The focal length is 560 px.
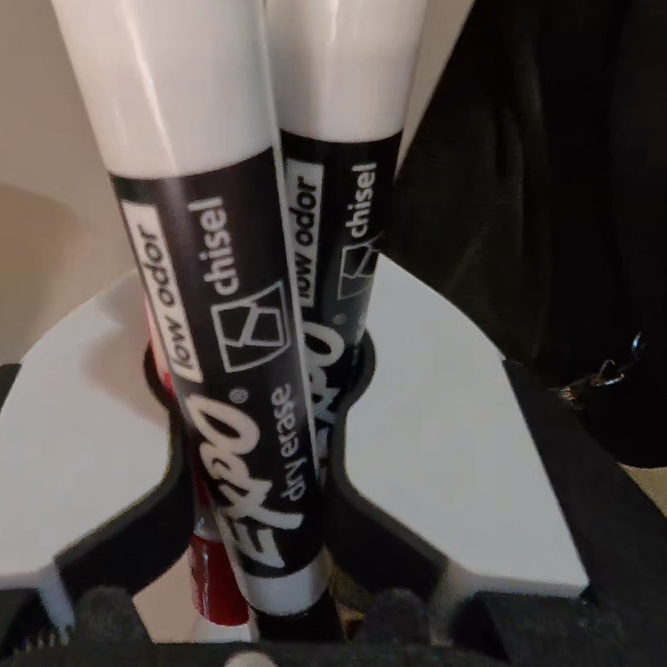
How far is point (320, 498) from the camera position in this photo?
8.8 centimetres

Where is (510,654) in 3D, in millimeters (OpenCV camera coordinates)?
(17, 32, 61)

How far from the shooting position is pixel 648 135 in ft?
0.710

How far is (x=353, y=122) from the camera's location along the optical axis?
64 millimetres

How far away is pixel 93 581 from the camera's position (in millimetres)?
65

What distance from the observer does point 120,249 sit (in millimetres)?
175

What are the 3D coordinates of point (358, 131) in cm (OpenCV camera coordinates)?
(0.2, -2.3, 6.4)

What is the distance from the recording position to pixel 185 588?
8.66 inches

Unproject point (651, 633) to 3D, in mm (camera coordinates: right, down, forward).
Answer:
(32, 30, 65)

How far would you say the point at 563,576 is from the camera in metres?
0.069

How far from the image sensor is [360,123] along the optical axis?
6.4 centimetres

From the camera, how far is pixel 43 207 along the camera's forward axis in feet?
0.545
